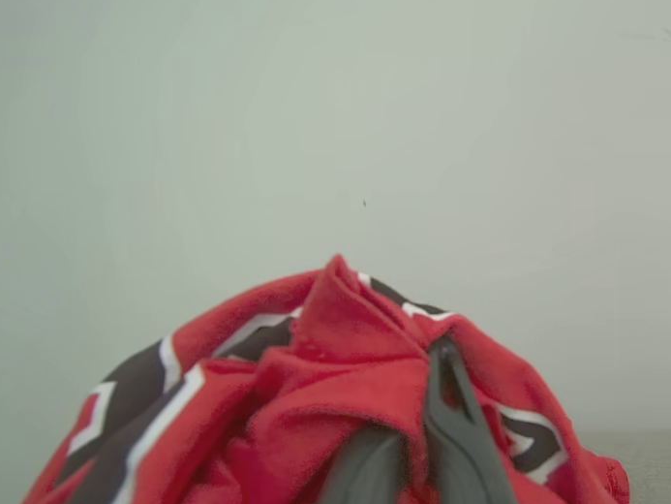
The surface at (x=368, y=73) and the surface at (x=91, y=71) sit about 0.358 m from each other.
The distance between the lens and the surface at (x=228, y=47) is 0.686 m.
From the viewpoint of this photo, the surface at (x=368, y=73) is 0.672 m away.
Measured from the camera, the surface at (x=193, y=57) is 0.691 m away.
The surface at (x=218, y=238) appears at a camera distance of 0.718 m.
